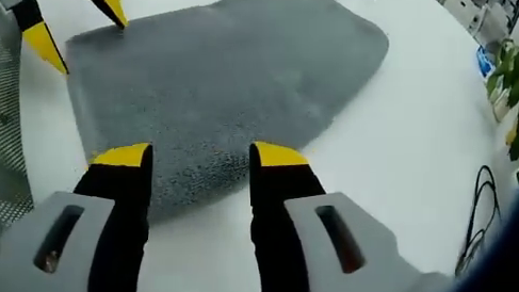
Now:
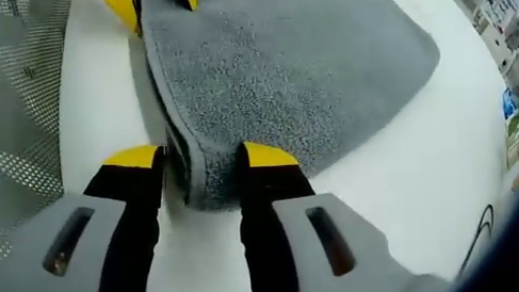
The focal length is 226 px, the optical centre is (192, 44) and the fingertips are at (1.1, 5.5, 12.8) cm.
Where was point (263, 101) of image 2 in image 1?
[194, 125]
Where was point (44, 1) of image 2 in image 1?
[2, 53]
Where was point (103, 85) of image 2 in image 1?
[53, 126]
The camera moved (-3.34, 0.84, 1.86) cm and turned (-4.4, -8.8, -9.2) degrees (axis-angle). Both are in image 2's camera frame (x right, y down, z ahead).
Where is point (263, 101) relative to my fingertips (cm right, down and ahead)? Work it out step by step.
Same point in image 1: (194, 125)
Lens distortion: too large to triangulate
Depth by eye ≈ 13.4 cm
Right of the camera ≈ 4.5 cm
Down from the camera ≈ 3.6 cm
From the fingertips = (right, down, depth) - fingertips = (4.5, 3.6, 13.4) - (1.1, 5.5, 12.8) = (3.4, -1.9, 0.6) cm
Would the fingertips close on that exact spot? no
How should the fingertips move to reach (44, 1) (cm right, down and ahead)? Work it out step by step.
Same point in image 1: (2, 53)
Lens distortion: too large to triangulate
Depth by eye ≈ 17.6 cm
Right of the camera ≈ -14.0 cm
Down from the camera ≈ -4.0 cm
From the fingertips = (right, down, depth) - fingertips = (-14.0, -4.0, 17.6) - (1.1, 5.5, 12.8) = (-15.1, -9.5, 4.8) cm
Would the fingertips close on that exact spot? no
